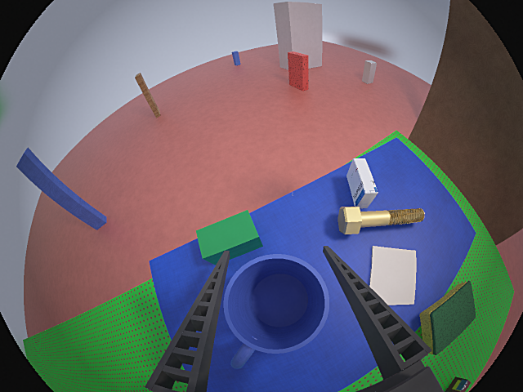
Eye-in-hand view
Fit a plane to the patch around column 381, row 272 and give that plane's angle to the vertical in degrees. 90°
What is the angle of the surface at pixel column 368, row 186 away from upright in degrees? 89°
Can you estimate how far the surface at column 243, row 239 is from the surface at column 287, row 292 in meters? 0.076 meters
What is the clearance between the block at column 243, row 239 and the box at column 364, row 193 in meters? 0.131 meters
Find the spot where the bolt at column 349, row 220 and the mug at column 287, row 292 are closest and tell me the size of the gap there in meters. 0.069 meters
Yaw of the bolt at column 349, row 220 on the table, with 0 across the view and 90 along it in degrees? 3°
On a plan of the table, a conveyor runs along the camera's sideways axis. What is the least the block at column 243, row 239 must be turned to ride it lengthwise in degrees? 22°
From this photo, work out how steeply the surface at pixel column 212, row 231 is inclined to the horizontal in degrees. 0°
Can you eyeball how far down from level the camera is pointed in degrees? 57°
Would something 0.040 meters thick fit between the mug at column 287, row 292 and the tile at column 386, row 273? yes
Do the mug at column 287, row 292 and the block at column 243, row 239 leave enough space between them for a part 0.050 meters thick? no
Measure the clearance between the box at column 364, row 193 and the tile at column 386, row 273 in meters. 0.054 meters
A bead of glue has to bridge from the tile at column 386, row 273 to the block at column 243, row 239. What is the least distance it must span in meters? 0.135 meters
